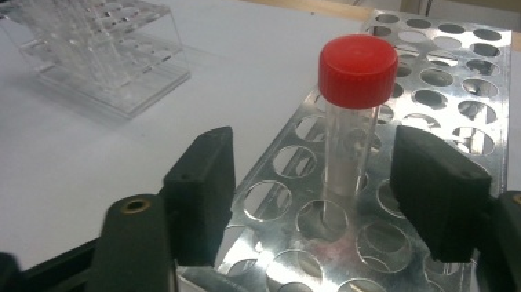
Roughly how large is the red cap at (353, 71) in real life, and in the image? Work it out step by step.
Physical size ≈ 2.0 cm
Opposite edges: (319, 71), (396, 71)
Size in pixels = 396 - 319 = 77 px
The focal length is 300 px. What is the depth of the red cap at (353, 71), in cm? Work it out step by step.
Depth = focal length × physical size / size in pixels = 300 × 2.0 / 77 = 7.8 cm
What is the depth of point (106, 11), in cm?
26.4
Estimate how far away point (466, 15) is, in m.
1.974
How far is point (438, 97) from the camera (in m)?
0.164
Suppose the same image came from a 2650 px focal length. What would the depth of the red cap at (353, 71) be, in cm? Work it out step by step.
Depth = focal length × physical size / size in pixels = 2650 × 2.0 / 77 = 68.8 cm
